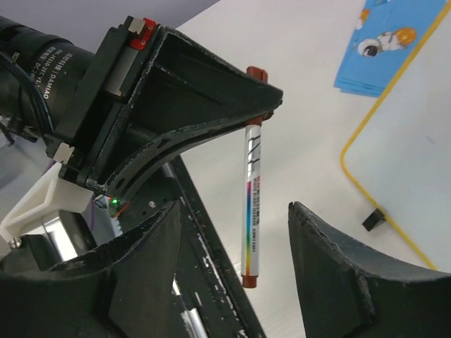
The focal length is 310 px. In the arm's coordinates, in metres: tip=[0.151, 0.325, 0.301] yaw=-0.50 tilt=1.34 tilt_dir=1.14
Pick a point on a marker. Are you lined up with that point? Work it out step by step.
Marker: at (250, 246)
Where the gripper would land if lowered straight down: (253, 228)
Offset right in the image ~ -0.002 m
Offset up in the image ~ -0.010 m
Image right, in the arm's axes = (cos(yaw), sin(yaw)) = (cos(-0.50), sin(-0.50)) = (0.878, -0.479)
Image up, in the arm's axes = (-sin(yaw), cos(yaw)) = (0.479, 0.878)
Move = offset right * image right + offset up * image up = -0.002 * (0.878, -0.479) + (-0.010) * (0.479, 0.878) = (-0.007, -0.008) m
New position = tip + move = (0.151, 0.325) + (-0.007, -0.008) = (0.144, 0.317) m
Length of the move = sqrt((-0.007)**2 + (-0.008)**2) = 0.011 m
Lined up (within 0.02 m)? 0.011 < 0.02, so yes
